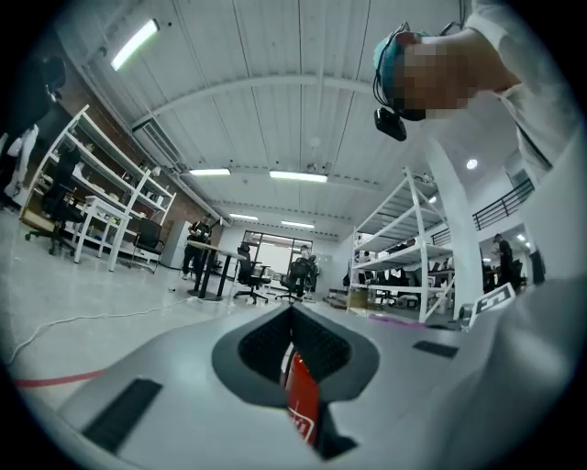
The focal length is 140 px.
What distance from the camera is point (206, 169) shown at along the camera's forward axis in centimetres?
274.8

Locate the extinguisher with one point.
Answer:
(302, 400)

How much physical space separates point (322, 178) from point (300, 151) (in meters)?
0.685

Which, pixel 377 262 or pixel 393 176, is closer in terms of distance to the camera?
pixel 377 262

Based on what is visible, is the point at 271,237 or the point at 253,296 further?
the point at 271,237

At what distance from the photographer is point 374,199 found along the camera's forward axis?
11.094 ft

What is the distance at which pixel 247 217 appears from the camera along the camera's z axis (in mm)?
5098

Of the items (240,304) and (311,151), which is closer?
(240,304)

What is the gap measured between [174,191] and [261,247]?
367.4 cm

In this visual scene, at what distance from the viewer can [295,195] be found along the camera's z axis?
13.000 feet

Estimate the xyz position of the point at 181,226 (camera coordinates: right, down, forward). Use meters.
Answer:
(-3.387, -0.252, 3.542)

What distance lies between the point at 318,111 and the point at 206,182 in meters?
3.801

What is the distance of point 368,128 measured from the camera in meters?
1.719

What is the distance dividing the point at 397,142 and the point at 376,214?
4.365 ft

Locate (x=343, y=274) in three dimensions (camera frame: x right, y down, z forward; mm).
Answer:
(1976, 1539, 5108)

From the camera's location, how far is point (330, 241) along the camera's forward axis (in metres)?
5.453

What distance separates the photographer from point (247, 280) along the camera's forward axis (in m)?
2.363

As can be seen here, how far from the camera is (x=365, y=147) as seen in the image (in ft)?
6.776
